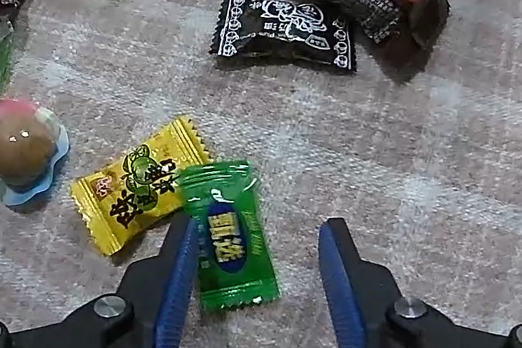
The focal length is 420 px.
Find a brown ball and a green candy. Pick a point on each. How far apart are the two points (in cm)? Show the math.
Brown ball: at (19, 141), depth ≈ 13.4 cm
Green candy: at (219, 193), depth ≈ 12.8 cm
Gap in the image plane ≈ 7.5 cm
Depth gap = 13.4 - 12.8 = 0.6 cm
Straight-line distance = √(gap in the image plane² + depth gap²) = √(7.5² + 0.6²) = 7.5 cm
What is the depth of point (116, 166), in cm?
13.4
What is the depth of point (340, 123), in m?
0.139
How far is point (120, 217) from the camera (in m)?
0.128
